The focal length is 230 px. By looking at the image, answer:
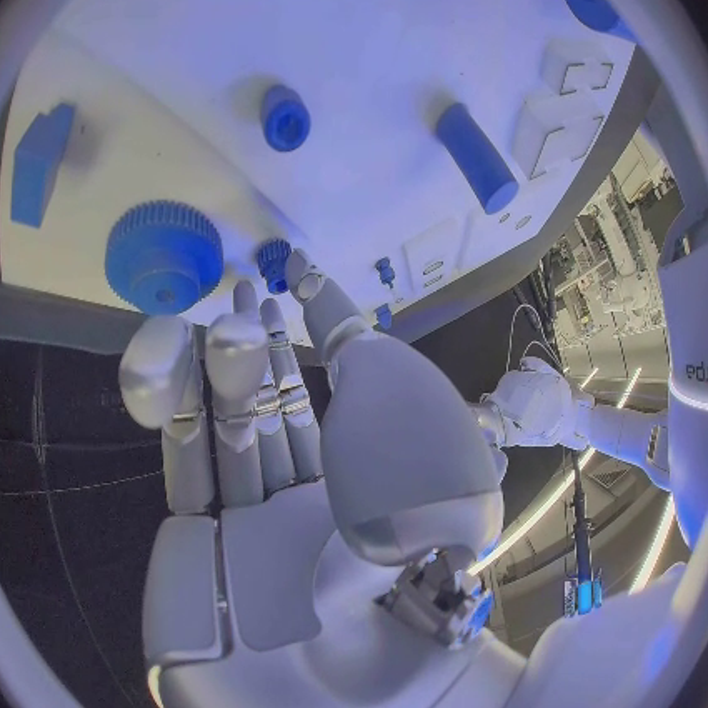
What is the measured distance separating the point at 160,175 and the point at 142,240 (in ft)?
0.072

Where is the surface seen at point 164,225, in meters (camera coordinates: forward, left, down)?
(0.062, 0.073, -0.040)

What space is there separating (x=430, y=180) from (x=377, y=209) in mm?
34

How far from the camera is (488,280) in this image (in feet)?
1.339

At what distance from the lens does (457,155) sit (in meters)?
0.072

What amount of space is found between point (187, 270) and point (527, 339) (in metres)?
0.928

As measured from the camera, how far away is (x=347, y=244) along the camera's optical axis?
14.7cm

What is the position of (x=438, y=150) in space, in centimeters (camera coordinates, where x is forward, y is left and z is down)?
(8.9, -4.3, -8.0)

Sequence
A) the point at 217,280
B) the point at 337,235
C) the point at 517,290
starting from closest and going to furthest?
the point at 217,280 < the point at 337,235 < the point at 517,290

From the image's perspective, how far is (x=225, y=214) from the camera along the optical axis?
8.6cm

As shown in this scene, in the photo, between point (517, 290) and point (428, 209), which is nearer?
point (428, 209)

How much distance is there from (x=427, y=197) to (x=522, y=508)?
5.172 ft

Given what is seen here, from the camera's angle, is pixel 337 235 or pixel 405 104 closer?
pixel 405 104

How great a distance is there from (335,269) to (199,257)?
10.5cm

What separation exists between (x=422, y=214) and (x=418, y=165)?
0.051 metres

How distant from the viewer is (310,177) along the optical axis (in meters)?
0.081

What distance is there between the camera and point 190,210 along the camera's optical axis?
73mm

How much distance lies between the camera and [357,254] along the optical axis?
0.536ft

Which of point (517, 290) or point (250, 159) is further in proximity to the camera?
point (517, 290)

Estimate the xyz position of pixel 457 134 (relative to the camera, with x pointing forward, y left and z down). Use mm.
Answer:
(68, -42, -69)

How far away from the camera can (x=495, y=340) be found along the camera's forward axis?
713 millimetres

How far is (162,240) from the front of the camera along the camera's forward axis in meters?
0.065

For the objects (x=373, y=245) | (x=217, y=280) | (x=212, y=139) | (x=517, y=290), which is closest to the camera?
(x=212, y=139)
